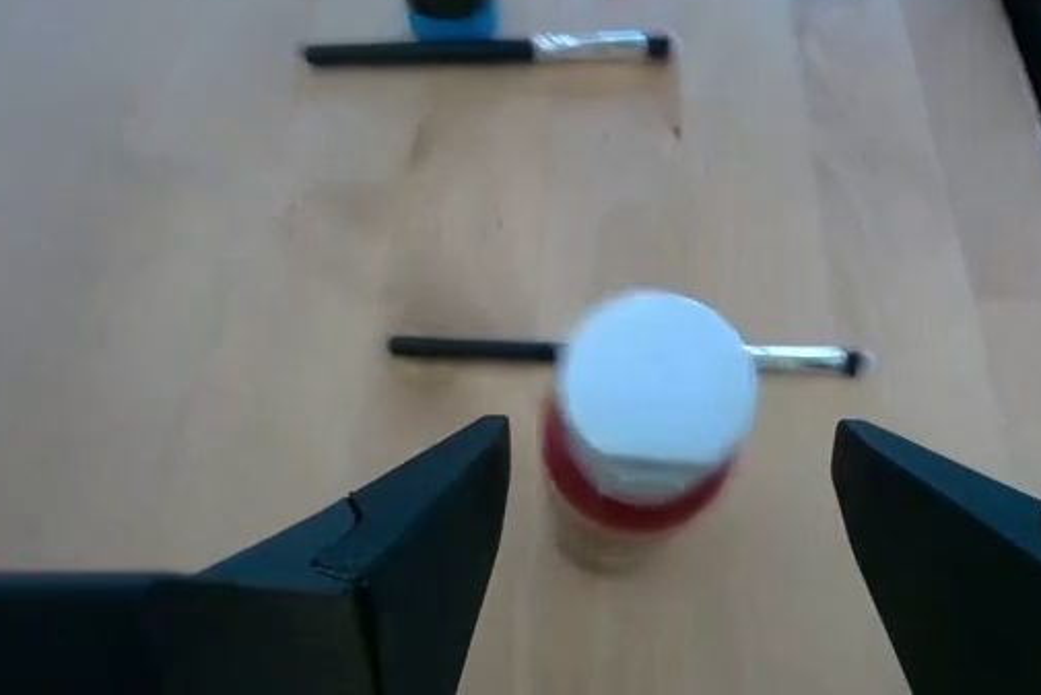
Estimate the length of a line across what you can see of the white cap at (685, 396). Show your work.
True size: about 2.7 cm
Edge pixels: (557, 396), (755, 396)
Size in pixels = 755 - 557 = 198 px
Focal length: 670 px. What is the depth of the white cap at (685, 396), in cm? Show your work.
Depth = focal length * true size / size in pixels = 670 * 2.7 / 198 = 9.1 cm
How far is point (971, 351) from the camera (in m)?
0.208
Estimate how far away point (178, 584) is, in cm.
3.7
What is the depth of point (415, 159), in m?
0.225
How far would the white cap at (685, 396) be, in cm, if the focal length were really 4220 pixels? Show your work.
Depth = focal length * true size / size in pixels = 4220 * 2.7 / 198 = 57.5 cm
